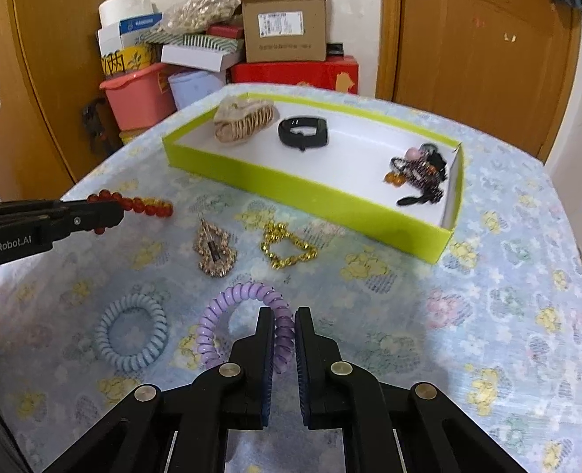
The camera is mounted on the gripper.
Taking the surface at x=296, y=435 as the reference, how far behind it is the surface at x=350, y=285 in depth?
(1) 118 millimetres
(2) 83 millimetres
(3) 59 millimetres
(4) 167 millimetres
(3) 59 millimetres
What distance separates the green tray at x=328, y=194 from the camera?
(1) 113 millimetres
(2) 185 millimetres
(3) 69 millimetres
(2) 185 millimetres
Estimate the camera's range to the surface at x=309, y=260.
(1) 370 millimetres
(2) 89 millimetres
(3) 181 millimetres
(3) 181 millimetres
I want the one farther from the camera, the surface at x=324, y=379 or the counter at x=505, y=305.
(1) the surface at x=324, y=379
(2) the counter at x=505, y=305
(2) the counter at x=505, y=305
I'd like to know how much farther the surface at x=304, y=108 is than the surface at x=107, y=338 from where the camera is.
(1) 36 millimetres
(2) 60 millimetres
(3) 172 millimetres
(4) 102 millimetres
(3) 172 millimetres
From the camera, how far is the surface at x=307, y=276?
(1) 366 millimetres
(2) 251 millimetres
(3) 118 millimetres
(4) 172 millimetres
(4) 172 millimetres
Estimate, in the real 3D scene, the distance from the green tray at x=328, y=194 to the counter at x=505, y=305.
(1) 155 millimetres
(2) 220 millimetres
(1) 155 millimetres
